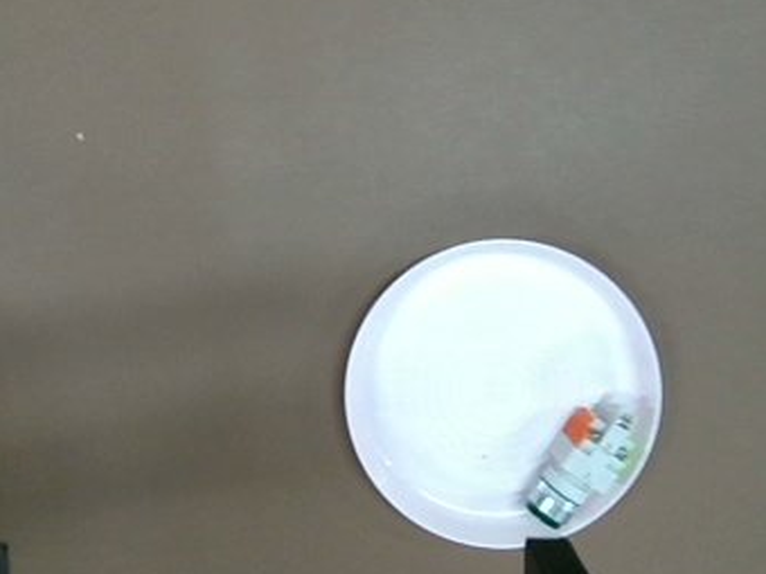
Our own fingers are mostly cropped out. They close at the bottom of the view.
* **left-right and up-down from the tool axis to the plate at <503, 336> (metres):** right: 0.122 and down: 0.041
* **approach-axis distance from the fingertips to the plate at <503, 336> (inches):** 14.2
